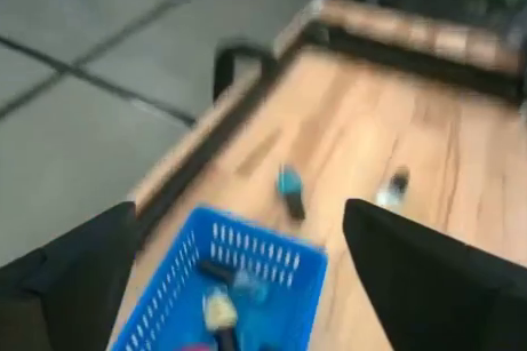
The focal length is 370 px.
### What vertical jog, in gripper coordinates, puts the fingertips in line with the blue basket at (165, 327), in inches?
7.0 in down

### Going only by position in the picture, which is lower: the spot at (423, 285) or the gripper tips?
the spot at (423, 285)

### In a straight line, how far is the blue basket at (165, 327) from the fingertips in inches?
8.9 in

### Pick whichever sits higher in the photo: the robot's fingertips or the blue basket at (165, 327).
the robot's fingertips

